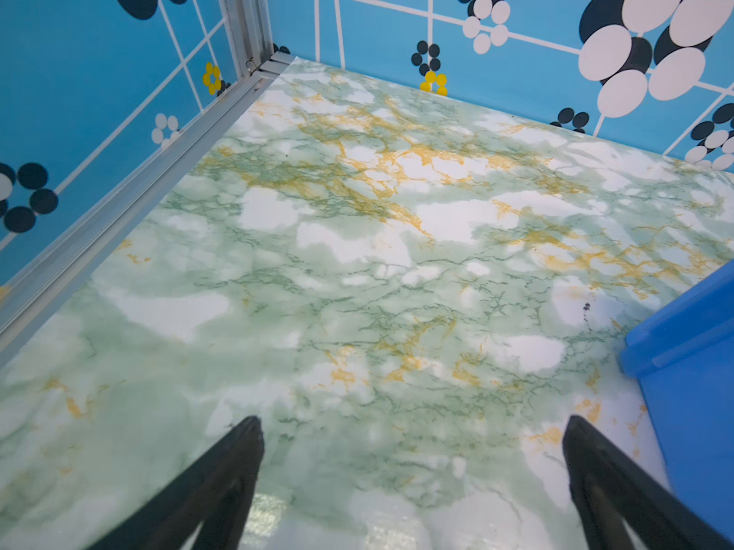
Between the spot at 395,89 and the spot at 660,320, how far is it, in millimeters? About 332 millimeters.
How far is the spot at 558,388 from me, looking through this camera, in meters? About 0.179 meters.
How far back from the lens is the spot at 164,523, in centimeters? About 7.0 centimeters.
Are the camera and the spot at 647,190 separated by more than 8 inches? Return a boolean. True
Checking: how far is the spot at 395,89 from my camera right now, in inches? About 13.9 inches.
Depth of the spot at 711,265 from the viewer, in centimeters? About 24.0 centimeters.
